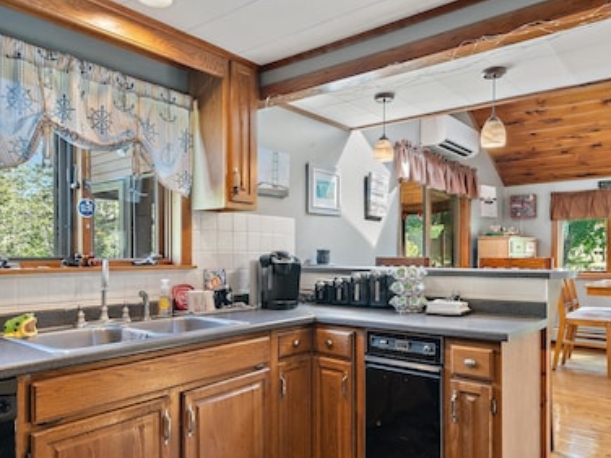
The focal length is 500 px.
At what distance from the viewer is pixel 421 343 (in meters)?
2.08

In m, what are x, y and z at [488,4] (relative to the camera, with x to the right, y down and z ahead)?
(0.77, -0.95, 2.19)

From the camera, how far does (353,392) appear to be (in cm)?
229

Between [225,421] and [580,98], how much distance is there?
5366 mm

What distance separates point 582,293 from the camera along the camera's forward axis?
630 cm

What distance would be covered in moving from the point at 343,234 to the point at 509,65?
1748mm

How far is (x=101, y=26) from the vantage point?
218 centimetres

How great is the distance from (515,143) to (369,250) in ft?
10.4

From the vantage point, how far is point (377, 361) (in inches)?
86.8

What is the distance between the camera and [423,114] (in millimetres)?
3994

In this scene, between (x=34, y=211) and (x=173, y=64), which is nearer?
(x=34, y=211)

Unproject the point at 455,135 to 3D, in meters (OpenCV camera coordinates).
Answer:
(1.64, -1.00, 5.51)

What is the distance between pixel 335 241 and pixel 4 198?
2.44 metres

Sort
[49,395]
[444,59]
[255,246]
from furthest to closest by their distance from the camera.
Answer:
[255,246]
[444,59]
[49,395]

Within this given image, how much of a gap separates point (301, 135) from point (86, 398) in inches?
102

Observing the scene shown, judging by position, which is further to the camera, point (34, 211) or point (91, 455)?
point (34, 211)

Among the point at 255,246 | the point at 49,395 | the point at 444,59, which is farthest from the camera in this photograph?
the point at 255,246

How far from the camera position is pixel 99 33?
7.18ft

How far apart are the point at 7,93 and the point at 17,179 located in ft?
1.26

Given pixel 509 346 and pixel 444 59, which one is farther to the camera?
pixel 444 59

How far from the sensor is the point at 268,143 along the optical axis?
3.45m

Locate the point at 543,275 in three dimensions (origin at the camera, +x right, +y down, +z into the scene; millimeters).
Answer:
(1113, 222, 2320)

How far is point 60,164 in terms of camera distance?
2362 millimetres
